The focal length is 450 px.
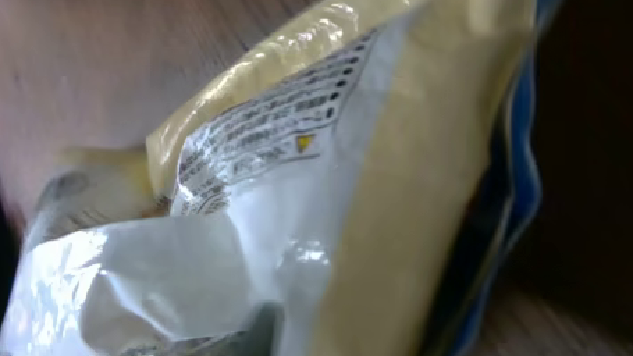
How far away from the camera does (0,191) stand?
0.371m

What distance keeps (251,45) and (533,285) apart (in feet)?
0.343

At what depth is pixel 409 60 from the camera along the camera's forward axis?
76 mm

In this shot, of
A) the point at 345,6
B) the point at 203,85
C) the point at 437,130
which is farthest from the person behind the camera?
the point at 203,85

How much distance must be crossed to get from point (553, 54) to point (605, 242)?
0.120 feet

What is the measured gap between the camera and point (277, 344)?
71 millimetres

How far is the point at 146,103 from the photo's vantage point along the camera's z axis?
192 millimetres

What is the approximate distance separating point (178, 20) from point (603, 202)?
151 mm

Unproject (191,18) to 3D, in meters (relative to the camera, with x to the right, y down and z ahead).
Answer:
(-0.046, -0.059, 0.163)

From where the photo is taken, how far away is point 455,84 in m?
0.075

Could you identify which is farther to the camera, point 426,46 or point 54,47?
point 54,47

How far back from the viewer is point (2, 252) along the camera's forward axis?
363 millimetres

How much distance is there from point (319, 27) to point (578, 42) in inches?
2.42

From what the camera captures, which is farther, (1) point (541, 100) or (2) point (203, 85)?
(2) point (203, 85)

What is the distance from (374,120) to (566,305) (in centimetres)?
5.4

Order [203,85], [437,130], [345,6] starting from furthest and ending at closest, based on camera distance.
1. [203,85]
2. [345,6]
3. [437,130]

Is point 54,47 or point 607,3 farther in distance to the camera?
point 54,47

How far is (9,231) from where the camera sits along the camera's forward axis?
1.202 ft

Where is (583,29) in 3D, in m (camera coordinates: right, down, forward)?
(0.049, -0.027, 0.081)

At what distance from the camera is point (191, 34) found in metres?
0.165

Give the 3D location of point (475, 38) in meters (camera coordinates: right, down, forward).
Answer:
(0.027, -0.024, 0.075)

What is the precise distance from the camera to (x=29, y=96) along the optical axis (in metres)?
0.297

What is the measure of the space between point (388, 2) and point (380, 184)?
0.156 feet
